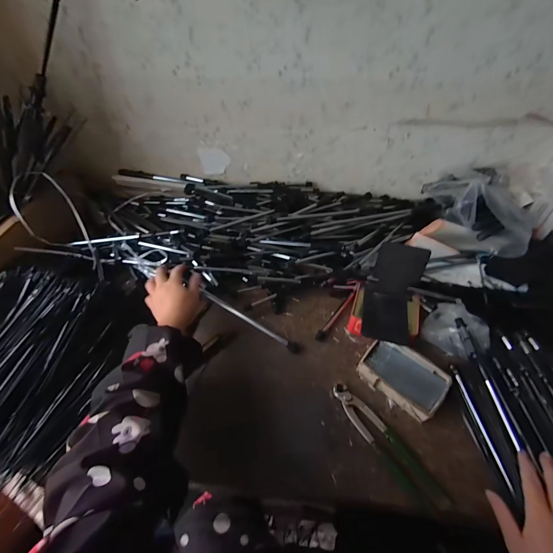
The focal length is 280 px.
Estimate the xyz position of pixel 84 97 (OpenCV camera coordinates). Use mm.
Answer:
(-440, -411, 651)

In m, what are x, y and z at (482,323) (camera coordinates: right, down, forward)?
(0.384, 0.088, 0.527)

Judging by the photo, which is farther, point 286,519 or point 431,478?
point 286,519

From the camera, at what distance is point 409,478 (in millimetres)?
400

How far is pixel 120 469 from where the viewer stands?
254 mm

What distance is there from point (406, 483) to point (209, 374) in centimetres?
33.8

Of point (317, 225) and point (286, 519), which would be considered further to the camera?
point (286, 519)

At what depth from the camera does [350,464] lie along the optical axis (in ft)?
1.354

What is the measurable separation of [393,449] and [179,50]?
2.676 feet

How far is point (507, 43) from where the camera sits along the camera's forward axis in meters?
0.517

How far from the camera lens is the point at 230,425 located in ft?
1.514

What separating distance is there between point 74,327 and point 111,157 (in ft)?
1.608

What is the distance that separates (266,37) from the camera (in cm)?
54.1

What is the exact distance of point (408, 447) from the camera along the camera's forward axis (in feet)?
1.386

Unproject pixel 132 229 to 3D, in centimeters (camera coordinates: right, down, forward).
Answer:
(-35.7, -11.7, 70.3)

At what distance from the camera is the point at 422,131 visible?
644 millimetres

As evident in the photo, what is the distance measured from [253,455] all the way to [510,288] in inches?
22.35

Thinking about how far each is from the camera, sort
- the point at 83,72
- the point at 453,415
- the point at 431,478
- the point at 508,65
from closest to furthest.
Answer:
the point at 431,478 < the point at 453,415 < the point at 508,65 < the point at 83,72

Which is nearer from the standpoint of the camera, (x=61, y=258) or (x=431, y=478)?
(x=431, y=478)

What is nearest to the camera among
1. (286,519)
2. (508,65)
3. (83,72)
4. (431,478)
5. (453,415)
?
(431,478)

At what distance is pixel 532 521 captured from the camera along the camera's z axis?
0.312 m

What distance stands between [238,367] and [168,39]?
0.648 m

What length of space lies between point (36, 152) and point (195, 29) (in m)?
0.413
